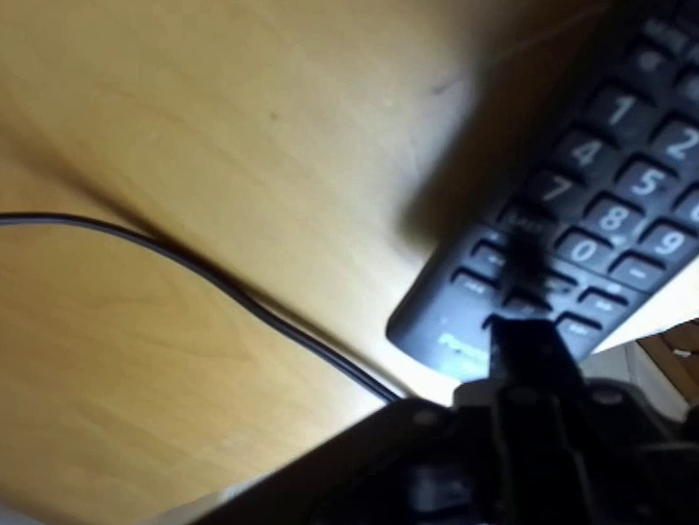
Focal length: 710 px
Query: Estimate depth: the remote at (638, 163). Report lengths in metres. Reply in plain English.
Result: Looking through the camera, the remote at (638, 163) is about 0.138 metres away.
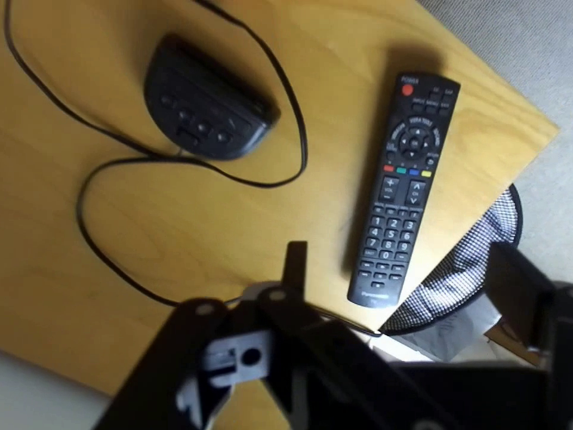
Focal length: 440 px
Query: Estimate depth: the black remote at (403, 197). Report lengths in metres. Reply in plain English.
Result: Looking through the camera, the black remote at (403, 197) is about 0.365 metres away.
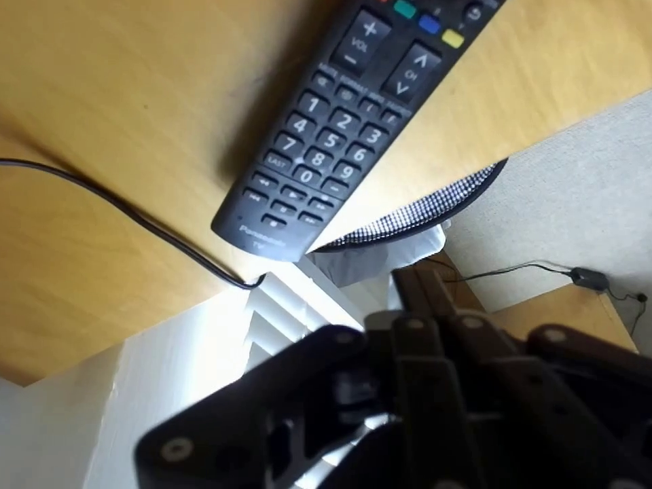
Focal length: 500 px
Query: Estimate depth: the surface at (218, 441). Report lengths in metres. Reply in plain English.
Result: Looking through the camera, the surface at (218, 441) is about 0.087 metres away.
